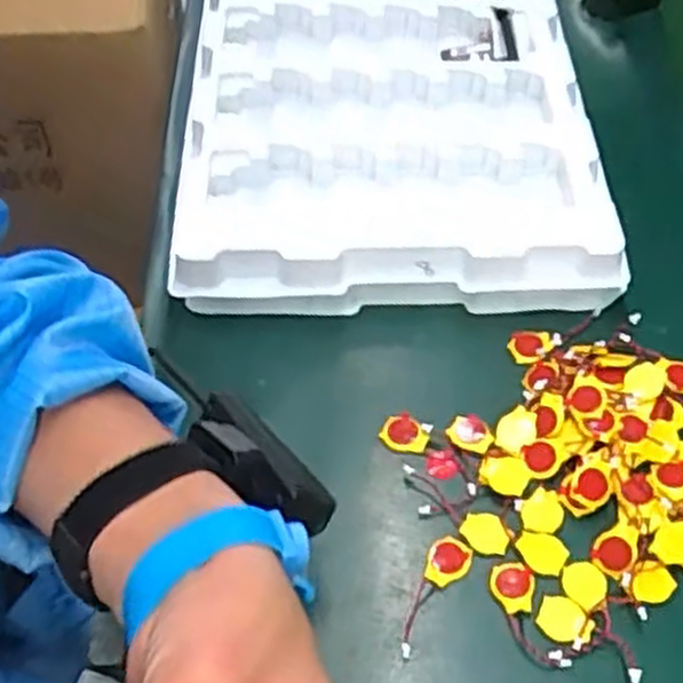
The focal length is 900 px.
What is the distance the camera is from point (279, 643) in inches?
10.64

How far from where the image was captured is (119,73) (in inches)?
24.39

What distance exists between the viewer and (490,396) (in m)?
0.473

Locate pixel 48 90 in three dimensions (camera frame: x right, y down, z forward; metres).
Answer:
(-0.198, -0.170, 0.637)

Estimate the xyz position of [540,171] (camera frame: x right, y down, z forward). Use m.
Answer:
(0.123, -0.105, 0.548)

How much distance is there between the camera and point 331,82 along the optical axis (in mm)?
603

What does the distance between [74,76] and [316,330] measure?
261mm

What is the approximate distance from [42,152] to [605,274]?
1.334 ft

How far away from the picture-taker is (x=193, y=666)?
0.247m

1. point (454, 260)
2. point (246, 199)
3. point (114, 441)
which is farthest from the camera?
point (246, 199)

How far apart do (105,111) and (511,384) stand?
34.8 centimetres

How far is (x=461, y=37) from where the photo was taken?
2.111 ft

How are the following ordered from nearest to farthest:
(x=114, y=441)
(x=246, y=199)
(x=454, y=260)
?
(x=114, y=441), (x=454, y=260), (x=246, y=199)

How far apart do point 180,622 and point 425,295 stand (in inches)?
11.05

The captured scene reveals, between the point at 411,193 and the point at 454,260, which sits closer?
the point at 454,260

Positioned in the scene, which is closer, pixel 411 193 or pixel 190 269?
pixel 190 269

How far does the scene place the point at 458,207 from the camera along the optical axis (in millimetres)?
560

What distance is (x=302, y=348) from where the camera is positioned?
508mm

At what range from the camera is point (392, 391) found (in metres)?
0.486

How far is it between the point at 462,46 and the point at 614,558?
0.390 m

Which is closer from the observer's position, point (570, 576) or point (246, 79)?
point (570, 576)

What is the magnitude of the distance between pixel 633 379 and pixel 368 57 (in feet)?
1.057

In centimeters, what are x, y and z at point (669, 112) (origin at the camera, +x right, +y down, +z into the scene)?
(24.8, -17.3, 66.3)
